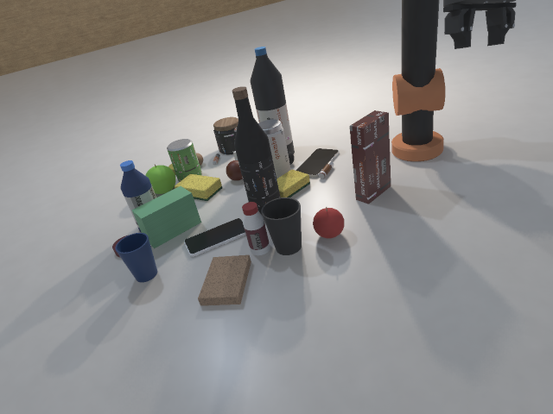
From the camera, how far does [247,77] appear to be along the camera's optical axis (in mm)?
2064

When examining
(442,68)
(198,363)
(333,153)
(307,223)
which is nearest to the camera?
(198,363)

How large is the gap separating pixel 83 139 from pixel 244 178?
3.598 ft

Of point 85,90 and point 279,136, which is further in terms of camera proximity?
point 85,90

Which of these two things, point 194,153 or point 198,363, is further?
point 194,153

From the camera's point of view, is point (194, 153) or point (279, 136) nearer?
point (279, 136)

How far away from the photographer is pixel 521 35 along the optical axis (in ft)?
5.980

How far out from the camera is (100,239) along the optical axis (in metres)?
1.018

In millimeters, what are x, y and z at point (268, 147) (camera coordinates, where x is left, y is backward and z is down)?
(18, -883, -129)

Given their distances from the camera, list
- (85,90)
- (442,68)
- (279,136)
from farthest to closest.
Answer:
(85,90), (442,68), (279,136)

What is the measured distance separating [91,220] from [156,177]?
0.211 metres

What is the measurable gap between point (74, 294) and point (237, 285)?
0.362 metres

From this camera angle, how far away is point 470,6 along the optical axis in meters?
0.518

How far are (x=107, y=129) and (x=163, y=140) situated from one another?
0.386 meters

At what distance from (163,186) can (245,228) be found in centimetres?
40.0

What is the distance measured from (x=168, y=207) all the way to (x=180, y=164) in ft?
0.846

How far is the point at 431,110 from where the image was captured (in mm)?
1019

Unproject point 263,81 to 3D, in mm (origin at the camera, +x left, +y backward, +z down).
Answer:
(33, -1085, -332)

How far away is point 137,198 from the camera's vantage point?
3.115ft

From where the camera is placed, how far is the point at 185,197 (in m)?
0.948

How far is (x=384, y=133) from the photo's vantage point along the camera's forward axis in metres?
0.898

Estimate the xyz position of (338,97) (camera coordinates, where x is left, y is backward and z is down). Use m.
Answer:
(-0.238, -1.579, -0.424)

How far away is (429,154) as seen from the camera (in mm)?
1044
